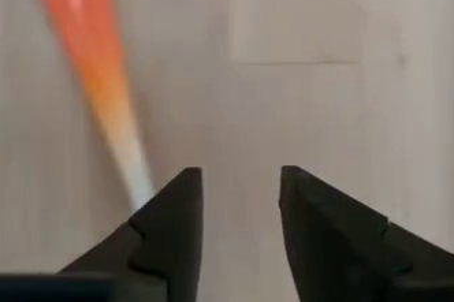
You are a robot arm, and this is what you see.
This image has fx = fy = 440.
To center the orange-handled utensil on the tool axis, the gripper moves 4 cm left and 3 cm up.
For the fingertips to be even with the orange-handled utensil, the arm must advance 4 cm.
